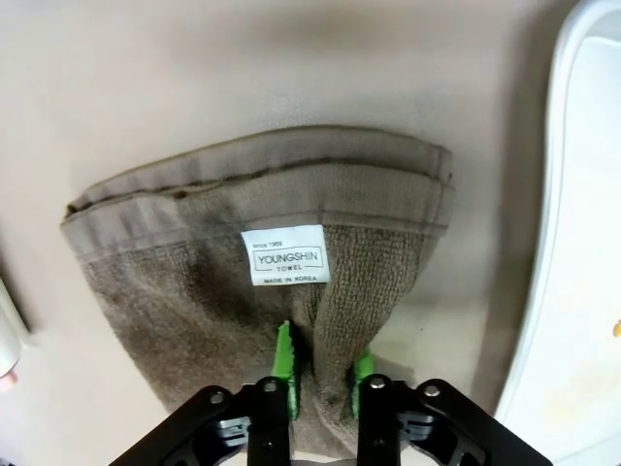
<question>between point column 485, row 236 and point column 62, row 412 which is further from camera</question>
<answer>Point column 62, row 412.</answer>
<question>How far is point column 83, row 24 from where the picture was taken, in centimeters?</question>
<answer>Around 10.4 cm.</answer>
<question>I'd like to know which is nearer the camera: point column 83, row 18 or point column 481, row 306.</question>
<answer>Point column 83, row 18.</answer>
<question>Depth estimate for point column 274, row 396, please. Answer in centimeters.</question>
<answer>Around 9.6 cm.</answer>
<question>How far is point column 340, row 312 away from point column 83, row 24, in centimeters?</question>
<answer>Around 15.4 cm.</answer>
